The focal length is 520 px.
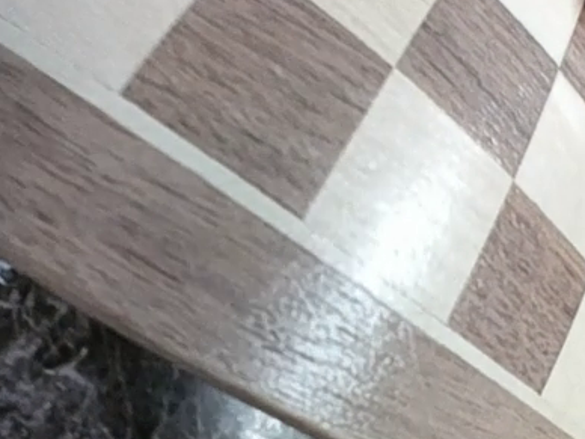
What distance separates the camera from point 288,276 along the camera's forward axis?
7.1 centimetres

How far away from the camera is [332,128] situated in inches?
2.95

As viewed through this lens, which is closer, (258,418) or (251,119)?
(251,119)

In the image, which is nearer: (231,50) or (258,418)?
(231,50)

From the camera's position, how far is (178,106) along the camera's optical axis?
6.6 cm

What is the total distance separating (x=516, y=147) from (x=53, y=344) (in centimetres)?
9.0

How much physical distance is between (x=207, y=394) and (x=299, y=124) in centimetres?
5.2

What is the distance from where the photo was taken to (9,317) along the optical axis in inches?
3.12

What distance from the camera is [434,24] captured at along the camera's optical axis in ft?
0.27

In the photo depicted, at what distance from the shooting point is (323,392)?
0.238 ft

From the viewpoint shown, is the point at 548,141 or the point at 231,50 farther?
the point at 548,141

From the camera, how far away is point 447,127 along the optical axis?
83mm

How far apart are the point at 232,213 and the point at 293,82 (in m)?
0.02

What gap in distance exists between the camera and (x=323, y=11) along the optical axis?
0.07 meters

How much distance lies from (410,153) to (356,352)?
32mm

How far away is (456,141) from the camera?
0.274 feet

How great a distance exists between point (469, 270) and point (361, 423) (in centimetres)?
3.1

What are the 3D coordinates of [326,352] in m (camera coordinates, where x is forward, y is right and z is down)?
(0.073, 0.005, 0.019)

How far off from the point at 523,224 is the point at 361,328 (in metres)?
0.04

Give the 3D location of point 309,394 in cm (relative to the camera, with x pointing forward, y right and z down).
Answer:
(7.2, 0.2, 2.5)

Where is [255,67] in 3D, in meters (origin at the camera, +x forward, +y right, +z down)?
(0.071, -0.005, -0.021)
